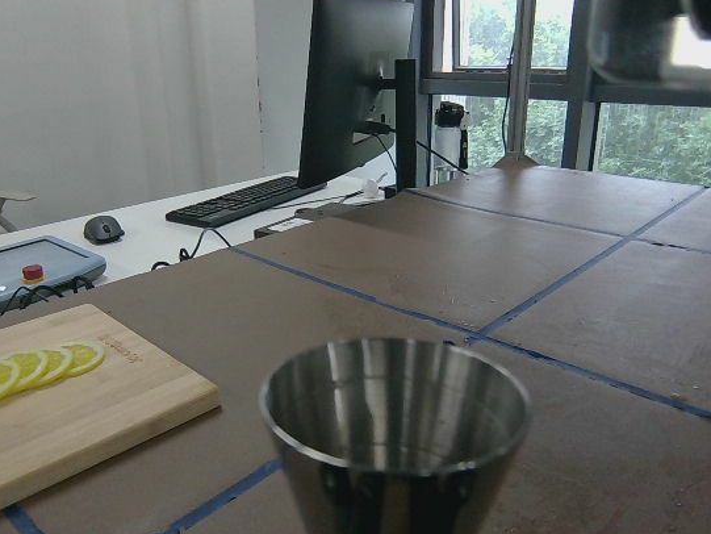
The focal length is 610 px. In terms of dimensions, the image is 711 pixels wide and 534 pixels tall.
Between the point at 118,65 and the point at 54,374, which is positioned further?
the point at 118,65

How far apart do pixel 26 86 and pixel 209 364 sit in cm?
228.5

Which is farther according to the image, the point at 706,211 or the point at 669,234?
the point at 706,211

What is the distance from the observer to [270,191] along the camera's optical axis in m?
1.51

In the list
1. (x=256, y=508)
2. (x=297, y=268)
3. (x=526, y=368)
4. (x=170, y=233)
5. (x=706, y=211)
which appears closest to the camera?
(x=256, y=508)

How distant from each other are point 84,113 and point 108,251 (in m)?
1.67

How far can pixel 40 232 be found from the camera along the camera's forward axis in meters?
1.25

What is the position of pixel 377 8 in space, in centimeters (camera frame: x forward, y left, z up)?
(110.8, -4.0, 46.8)

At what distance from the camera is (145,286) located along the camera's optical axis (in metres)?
0.72

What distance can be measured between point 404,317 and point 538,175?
2.476 feet

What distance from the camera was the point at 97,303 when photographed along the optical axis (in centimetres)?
66.8

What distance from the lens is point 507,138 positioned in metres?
1.37

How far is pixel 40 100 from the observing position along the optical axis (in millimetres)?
2394

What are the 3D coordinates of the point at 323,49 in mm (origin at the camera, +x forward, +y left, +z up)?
(951, 49, 339)

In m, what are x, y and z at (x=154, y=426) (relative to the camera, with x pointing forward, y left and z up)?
(0.438, 0.145, -0.116)

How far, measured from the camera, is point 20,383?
0.46 m

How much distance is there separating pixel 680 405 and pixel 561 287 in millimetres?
243

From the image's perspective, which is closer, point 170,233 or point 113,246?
point 113,246

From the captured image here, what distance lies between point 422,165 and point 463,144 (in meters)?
0.14

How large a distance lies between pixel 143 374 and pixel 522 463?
297 millimetres

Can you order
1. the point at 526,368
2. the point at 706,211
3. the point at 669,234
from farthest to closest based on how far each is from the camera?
the point at 706,211 > the point at 669,234 > the point at 526,368

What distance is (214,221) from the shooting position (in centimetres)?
129.3

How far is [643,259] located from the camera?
790 millimetres
